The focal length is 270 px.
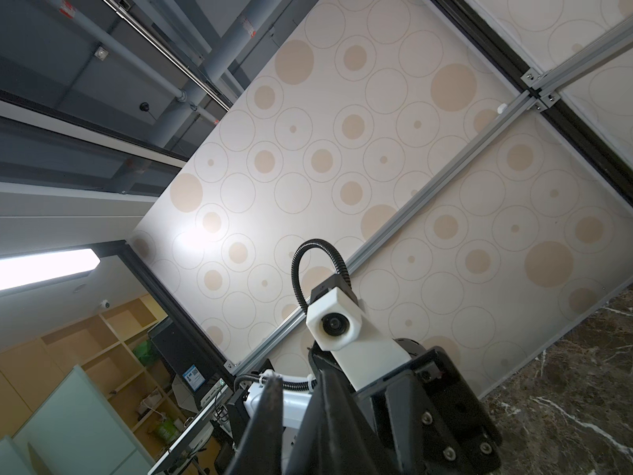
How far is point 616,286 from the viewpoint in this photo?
0.659 meters

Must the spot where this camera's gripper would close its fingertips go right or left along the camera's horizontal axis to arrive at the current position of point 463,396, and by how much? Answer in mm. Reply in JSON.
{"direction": "right", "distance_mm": 105}

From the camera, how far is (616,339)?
0.536 m

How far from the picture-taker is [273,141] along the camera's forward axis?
719mm

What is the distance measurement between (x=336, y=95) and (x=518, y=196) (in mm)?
505

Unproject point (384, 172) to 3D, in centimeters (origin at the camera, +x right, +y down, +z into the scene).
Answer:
(17.4, -15.7, 69.7)

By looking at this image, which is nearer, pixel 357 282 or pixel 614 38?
pixel 614 38

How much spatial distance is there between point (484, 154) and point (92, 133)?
2.157 metres

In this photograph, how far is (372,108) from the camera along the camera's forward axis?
2.260 ft

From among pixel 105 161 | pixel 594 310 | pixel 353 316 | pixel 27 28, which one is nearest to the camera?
pixel 353 316

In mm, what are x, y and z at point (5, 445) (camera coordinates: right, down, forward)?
(-2383, 1486, 1917)

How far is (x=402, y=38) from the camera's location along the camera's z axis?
672 millimetres

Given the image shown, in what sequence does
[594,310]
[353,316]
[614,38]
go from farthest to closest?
[594,310] > [614,38] > [353,316]

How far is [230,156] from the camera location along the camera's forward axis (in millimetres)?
733

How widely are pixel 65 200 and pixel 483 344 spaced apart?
2.649 m

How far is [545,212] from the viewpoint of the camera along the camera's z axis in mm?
664

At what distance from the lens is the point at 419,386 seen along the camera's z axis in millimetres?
183

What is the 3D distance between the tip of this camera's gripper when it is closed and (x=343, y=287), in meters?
0.117

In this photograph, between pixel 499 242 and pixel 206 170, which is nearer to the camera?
pixel 499 242

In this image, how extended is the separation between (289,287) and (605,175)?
78.1 cm

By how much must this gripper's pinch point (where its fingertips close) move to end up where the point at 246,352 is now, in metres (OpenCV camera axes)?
(-0.200, 0.266, 0.674)

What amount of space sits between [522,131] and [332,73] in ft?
1.566

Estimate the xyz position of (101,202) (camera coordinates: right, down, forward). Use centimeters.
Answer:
(-184.9, -28.5, 218.1)

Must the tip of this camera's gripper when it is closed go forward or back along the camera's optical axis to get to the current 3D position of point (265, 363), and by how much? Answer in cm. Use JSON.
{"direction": "forward", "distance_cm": 51.9}

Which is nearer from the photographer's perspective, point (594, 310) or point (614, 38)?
point (614, 38)

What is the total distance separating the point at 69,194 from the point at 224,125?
196.6 cm

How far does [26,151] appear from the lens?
182.2 centimetres
